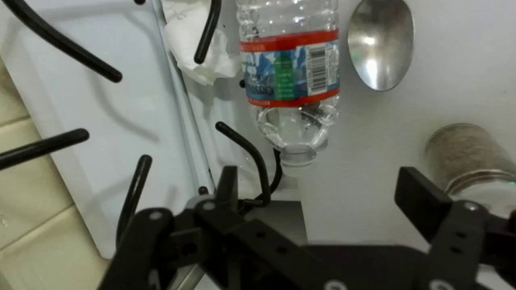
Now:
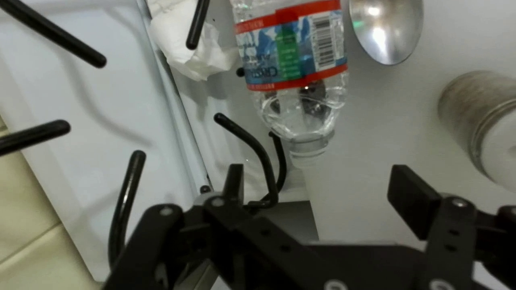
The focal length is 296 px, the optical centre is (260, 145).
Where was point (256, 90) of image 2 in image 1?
[253, 104]
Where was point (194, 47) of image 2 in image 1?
[201, 62]
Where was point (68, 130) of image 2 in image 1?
[88, 137]
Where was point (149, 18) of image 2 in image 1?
[163, 22]
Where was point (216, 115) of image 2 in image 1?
[217, 123]
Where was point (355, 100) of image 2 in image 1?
[348, 116]
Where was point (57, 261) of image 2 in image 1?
[69, 237]
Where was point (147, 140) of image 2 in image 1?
[155, 136]
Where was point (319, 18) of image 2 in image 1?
[315, 49]
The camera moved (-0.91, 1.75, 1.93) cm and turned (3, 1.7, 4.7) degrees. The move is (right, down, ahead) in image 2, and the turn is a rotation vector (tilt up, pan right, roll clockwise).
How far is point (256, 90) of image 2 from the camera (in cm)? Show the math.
Match in image 1: (253, 104)
Lens distortion: small
Corrected for the turn = (253, 104) rotated by (-3, -1.7, -4.7) degrees = (242, 121)
Disparity in y = 121 - 90 = 31 px
Pixels from centre = 121 - 145 = -24 px
Depth = (focal length · move down - pixels from centre · move ahead) / disparity = (296 · 1.75 - (-24) · 1.93) / 31 = (518 - (-46.32)) / 31 = 564.32 / 31 = 18.2 cm
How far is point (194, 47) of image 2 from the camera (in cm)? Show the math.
Match in image 1: (201, 62)
Lens distortion: small
Corrected for the turn = (201, 62) rotated by (-3, -1.7, -4.7) degrees = (187, 83)
Disparity in y = 83 - 47 = 36 px
Pixels from centre = 83 - 145 = -62 px
Depth = (focal length · move down - pixels from centre · move ahead) / disparity = (296 · 1.75 - (-62) · 1.93) / 36 = (518 - (-119.66)) / 36 = 637.66 / 36 = 17.7 cm
